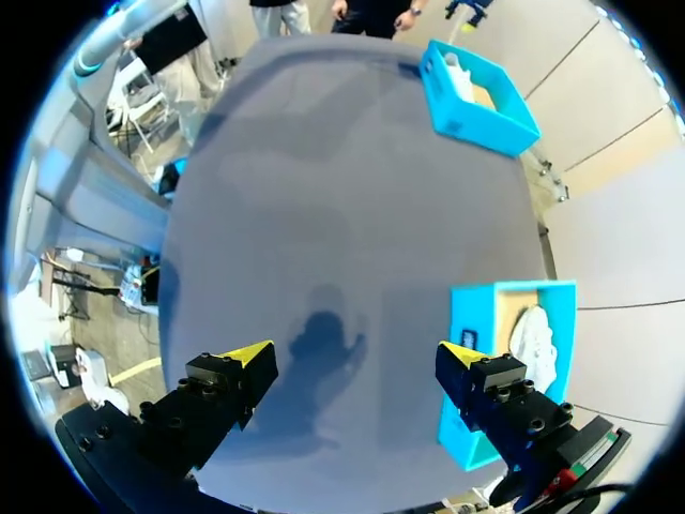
How far is pixel x=283, y=367 from me, looking through this camera? [inches] Number only. -> 15
Report the depth value at pixel x=336, y=228. [inches] Number only. -> 17
camera-to-pixel x=378, y=116 minus camera-to-pixel x=451, y=427? [inches] Number only. -> 6
From this vantage point, how far off is pixel x=431, y=343? [inches] Number only. -> 16
